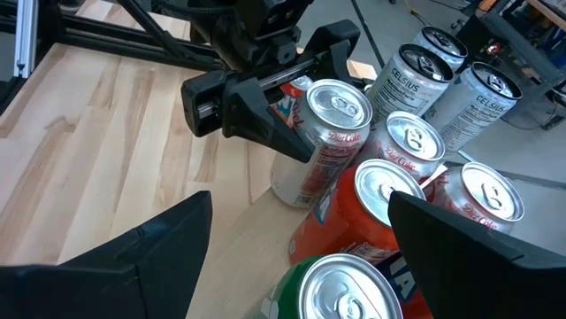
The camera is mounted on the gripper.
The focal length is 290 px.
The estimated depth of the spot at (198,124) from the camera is 8.9 inches.
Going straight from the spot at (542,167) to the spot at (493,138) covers 17.0 inches.
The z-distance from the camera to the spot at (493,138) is 94.2 inches.
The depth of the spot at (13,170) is 14.9 inches.
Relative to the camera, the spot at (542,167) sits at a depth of 91.6 inches.
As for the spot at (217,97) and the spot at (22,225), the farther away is the spot at (22,225).
